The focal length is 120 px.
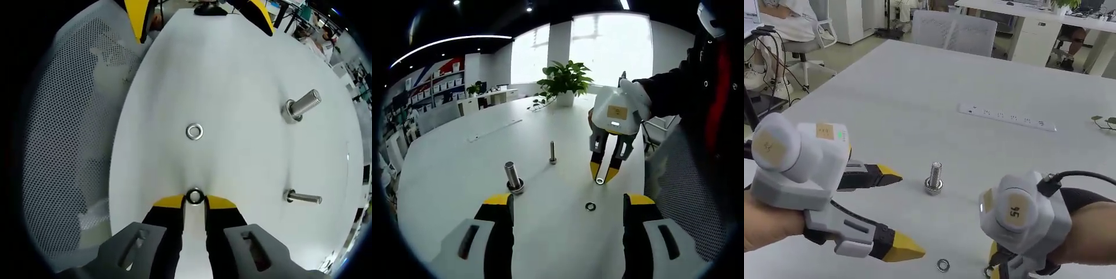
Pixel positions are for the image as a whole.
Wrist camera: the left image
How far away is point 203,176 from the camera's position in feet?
0.418

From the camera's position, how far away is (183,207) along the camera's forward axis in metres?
0.084

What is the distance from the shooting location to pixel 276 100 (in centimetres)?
14.6

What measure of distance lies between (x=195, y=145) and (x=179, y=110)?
47 mm

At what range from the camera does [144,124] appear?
0.142 meters

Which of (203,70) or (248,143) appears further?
(203,70)

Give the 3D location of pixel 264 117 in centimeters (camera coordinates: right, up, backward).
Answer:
(9.8, 3.2, -14.0)

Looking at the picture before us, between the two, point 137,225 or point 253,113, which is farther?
point 253,113

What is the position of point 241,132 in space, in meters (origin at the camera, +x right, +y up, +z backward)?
(0.061, 0.012, -0.136)

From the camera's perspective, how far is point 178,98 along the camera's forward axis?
14.8cm

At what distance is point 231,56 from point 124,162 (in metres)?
0.232

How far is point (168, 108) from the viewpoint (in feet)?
0.476

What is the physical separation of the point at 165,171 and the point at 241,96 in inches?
5.27

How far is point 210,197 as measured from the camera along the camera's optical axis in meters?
0.101

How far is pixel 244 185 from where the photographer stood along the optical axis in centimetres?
12.3

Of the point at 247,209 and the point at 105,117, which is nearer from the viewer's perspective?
the point at 247,209

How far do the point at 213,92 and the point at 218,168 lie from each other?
9.4 centimetres
